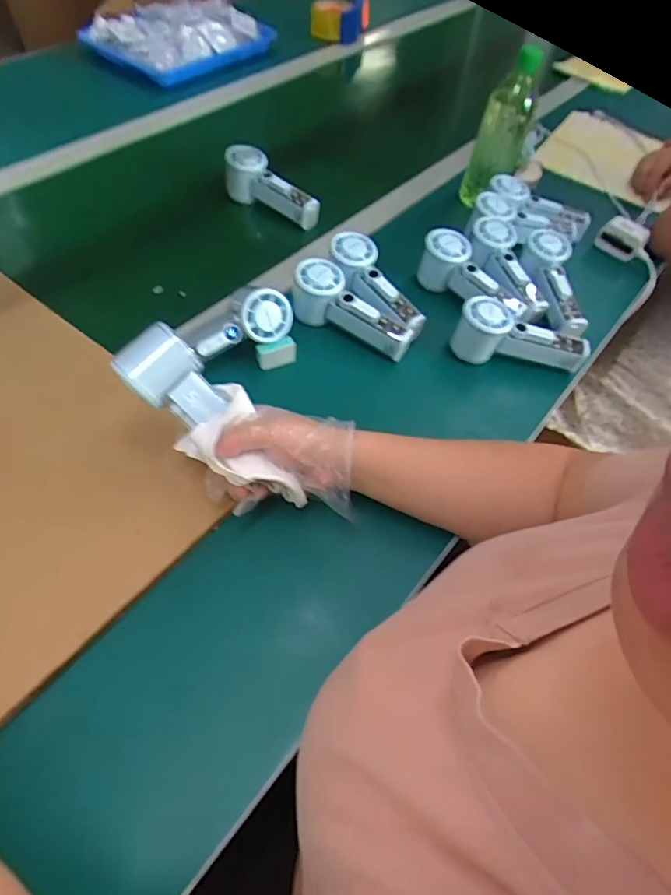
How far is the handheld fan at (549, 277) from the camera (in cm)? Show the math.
Endpoints: (540, 229), (563, 337)
Physical span ≈ 14.4 cm
Span in the image = sqrt((563 - 540)^2 + (337 - 229)^2) = 110 px
Focal length ≈ 520 px
Depth = focal length * physical span / span in the image = 520 * 14.4 / 110 = 68.1 cm
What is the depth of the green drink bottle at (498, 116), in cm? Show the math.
Endpoints: (524, 44), (470, 208)
Physical span ≈ 24.9 cm
Span in the image = sqrt((524 - 470)^2 + (208 - 44)^2) = 173 px
Depth = focal length * physical span / span in the image = 520 * 24.9 / 173 = 74.8 cm
